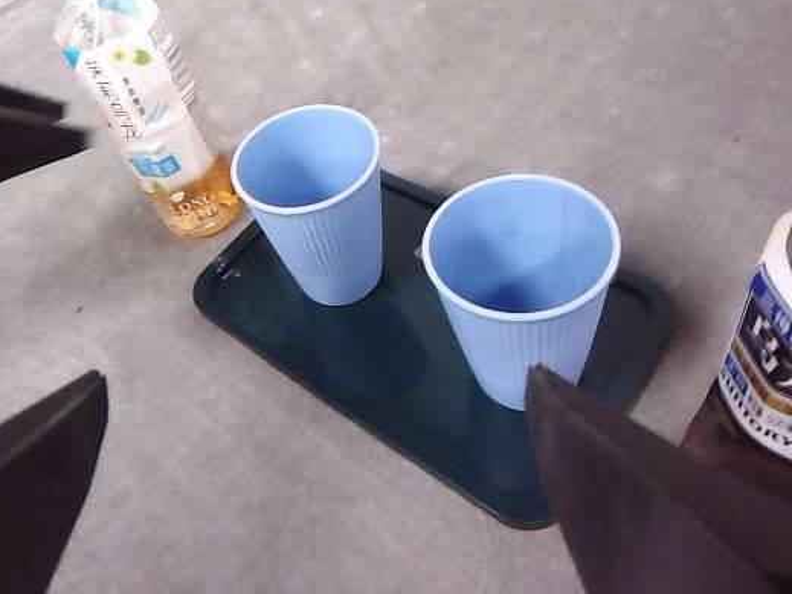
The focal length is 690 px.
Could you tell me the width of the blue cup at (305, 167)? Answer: It's about 7cm across.
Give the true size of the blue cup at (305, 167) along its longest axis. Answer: It measures roughly 12cm.
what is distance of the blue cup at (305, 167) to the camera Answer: 42cm.
